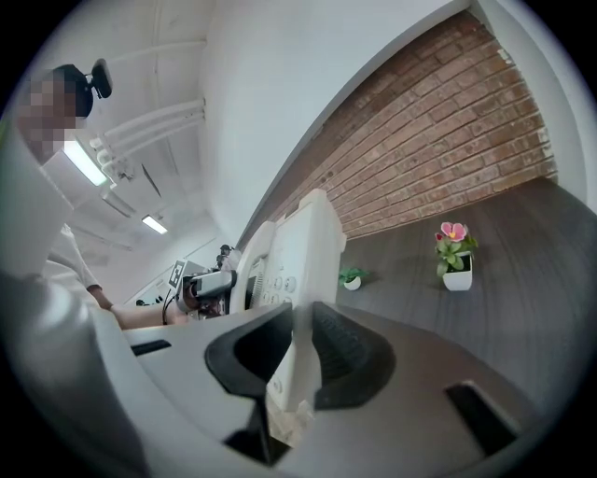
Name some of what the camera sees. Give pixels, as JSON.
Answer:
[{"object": "phone", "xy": [298, 252]}]

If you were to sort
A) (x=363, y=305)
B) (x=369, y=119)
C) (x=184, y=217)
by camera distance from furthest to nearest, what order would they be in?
(x=184, y=217) → (x=369, y=119) → (x=363, y=305)

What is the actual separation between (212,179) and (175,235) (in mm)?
3016

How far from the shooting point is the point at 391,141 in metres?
0.491

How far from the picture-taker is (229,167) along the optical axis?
4.560ft

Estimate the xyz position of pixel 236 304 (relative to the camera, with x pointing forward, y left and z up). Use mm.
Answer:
(164, 87, -90)

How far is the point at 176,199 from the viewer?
2.597m

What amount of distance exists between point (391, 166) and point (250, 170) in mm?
1065

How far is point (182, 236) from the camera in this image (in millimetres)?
3666

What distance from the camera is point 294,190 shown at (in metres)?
1.103

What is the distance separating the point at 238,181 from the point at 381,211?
1.399 m

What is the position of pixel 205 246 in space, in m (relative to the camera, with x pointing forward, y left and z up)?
(3.983, 3.101, -0.347)

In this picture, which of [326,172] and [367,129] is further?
[326,172]

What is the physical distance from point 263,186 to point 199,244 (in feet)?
13.560

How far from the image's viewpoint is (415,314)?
0.842 ft

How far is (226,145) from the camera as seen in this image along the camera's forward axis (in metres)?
1.173

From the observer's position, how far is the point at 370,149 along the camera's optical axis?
1.880ft
